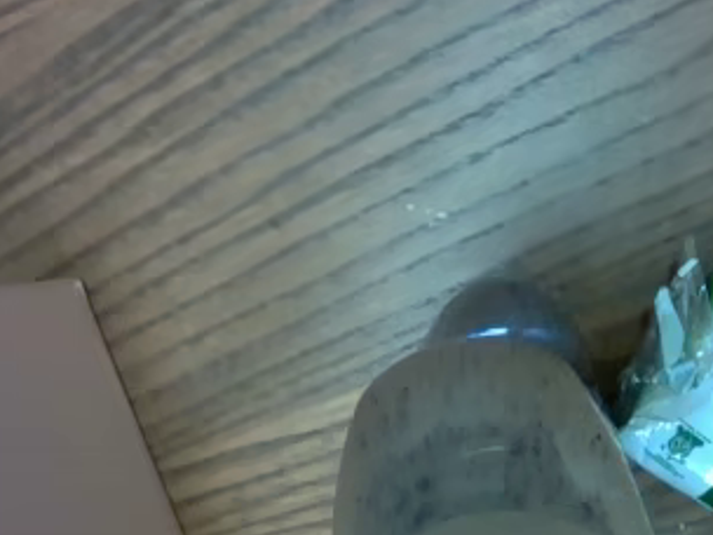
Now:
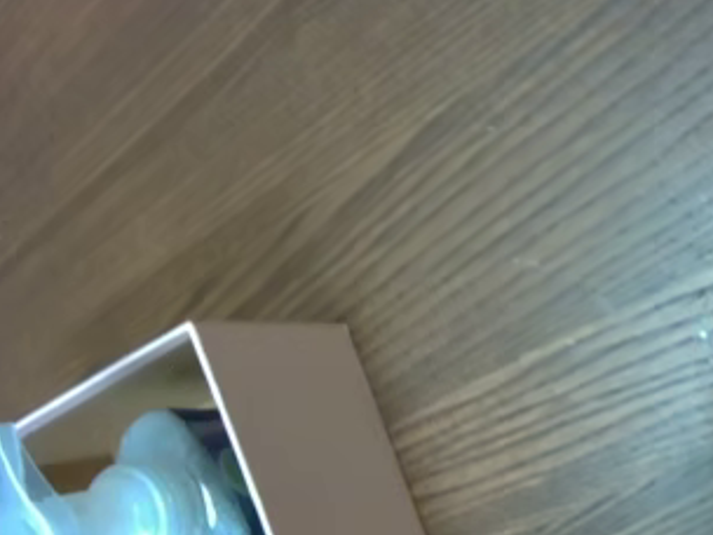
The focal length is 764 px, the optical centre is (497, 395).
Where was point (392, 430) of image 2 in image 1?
[166, 469]
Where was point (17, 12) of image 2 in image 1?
out of view
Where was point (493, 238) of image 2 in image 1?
[369, 158]
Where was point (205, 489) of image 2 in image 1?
out of view
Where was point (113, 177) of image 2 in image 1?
out of view
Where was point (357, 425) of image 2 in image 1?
[101, 479]
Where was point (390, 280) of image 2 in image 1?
[165, 207]
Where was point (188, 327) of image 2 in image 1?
out of view
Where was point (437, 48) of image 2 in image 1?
out of view
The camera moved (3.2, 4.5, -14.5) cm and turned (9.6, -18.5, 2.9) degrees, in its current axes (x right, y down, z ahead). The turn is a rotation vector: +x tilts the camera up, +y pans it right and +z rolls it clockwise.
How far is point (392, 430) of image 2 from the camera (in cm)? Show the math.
Match in image 1: (166, 469)
Lens distortion: small
With the camera's turn undone = (166, 469) rotated by (-9.6, 18.5, -2.9) degrees = (433, 601)
Disparity in y = 601 - 430 = 171 px
Pixels from centre = 601 - 395 = 206 px
Depth = (focal length × move down - pixels from centre × move ahead) / disparity = (764 × 4.5 - 206 × (-14.5)) / 171 = (3438 - (-2987)) / 171 = 6425 / 171 = 37.6 cm
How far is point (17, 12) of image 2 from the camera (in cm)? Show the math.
Match in image 1: out of view, so can't triangulate
Depth by eye ≈ 46.0 cm
